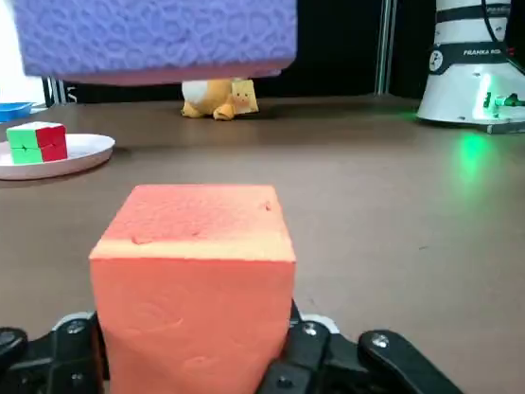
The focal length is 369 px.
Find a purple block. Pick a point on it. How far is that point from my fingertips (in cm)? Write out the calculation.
Where the fingertips would meet: pixel (204, 291), depth ~ 15.6 cm
Purple block: pixel (152, 5), depth ~ 7.8 cm
Ahead = object depth - fingertip depth = 7.8 - 15.6 = -7.8 cm
Right of the fingertips ~ -0.7 cm
Down from the fingertips ~ -8.6 cm
Distance = sqrt(ahead**2 + right**2 + down**2) = sqrt((-7.8)**2 + (-0.7)**2 + (-8.6)**2) = 11.6 cm
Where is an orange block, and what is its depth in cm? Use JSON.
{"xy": [194, 272], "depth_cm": 10.8}
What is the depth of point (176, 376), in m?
0.118
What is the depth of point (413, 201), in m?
0.341
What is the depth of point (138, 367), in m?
0.117
